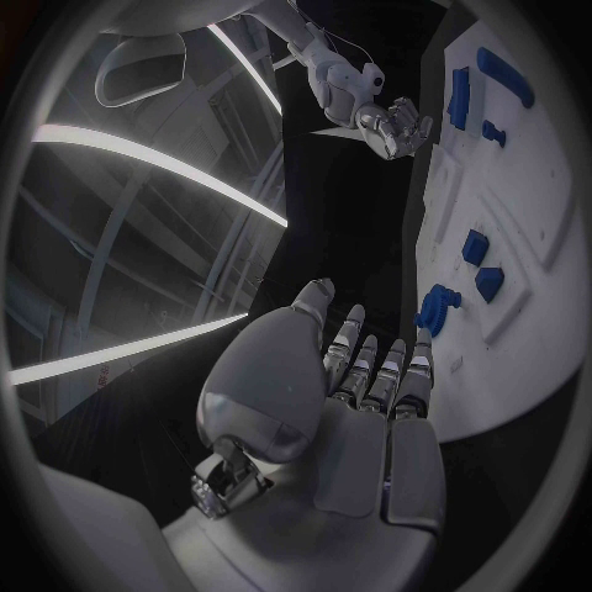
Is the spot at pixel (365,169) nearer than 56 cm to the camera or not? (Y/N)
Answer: N
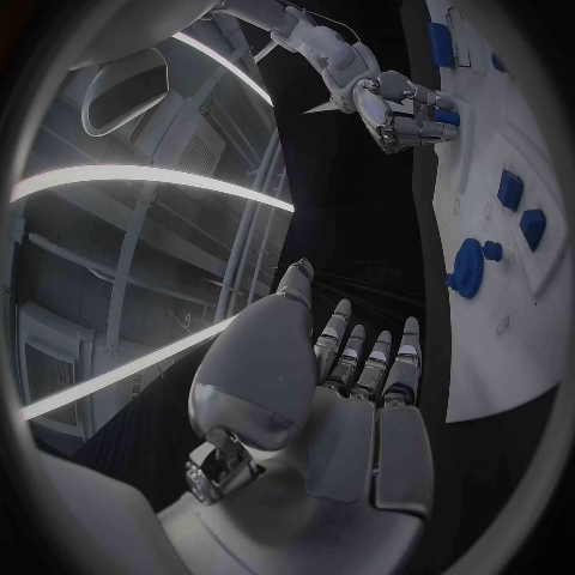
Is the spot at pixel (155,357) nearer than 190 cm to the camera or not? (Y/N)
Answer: Y
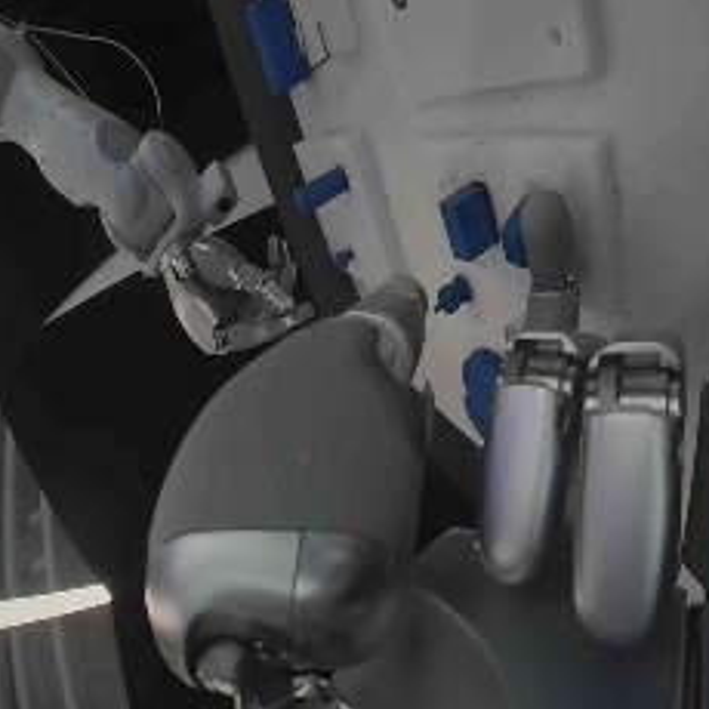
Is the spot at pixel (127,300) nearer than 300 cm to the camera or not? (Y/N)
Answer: Y
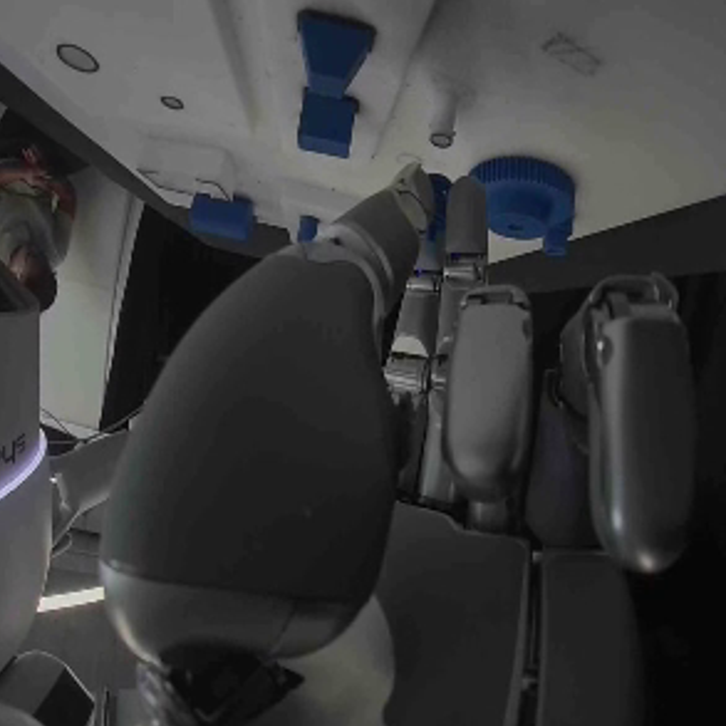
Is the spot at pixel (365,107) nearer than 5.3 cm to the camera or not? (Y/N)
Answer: N
